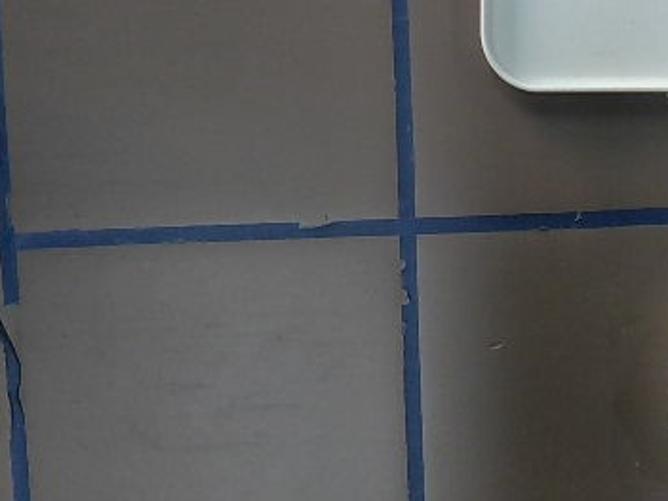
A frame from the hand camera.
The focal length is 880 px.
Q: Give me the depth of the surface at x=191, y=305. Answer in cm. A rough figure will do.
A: The camera is 54cm from the surface at x=191, y=305.
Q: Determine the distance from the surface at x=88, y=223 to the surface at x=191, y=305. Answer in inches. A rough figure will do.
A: I'd say 3in.
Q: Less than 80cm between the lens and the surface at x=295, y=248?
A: Yes.
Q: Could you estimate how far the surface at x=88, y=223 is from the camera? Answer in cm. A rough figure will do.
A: I'd say 55cm.
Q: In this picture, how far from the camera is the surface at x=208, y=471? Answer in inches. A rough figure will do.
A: Close to 21in.
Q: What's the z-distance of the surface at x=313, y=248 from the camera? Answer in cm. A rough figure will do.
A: 53cm or so.
